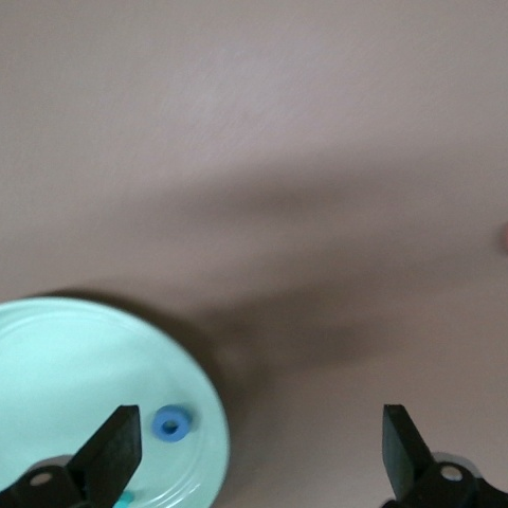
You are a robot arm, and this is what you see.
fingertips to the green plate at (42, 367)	177mm
